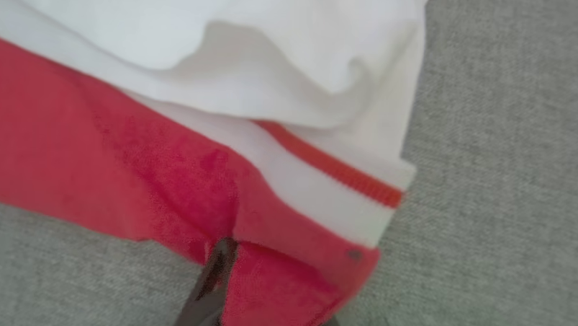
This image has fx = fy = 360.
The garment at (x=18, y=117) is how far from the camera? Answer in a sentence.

The garment at (x=18, y=117) sits 0.091 meters from the camera.

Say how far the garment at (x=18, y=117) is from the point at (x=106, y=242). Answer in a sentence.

The real-world distance between the garment at (x=18, y=117) and the point at (x=106, y=242) is approximately 0.042 meters.

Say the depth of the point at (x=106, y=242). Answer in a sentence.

The camera's distance to the point at (x=106, y=242) comes out to 0.094 meters.

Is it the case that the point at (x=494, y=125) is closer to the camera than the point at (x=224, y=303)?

no

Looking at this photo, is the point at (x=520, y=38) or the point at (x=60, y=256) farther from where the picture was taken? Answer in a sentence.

Between the point at (x=520, y=38) and the point at (x=60, y=256), the greater distance from the camera belongs to the point at (x=520, y=38).

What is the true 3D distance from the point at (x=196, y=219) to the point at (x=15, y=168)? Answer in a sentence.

The estimated distance from the point at (x=15, y=168) to the point at (x=196, y=219) is 0.051 meters.

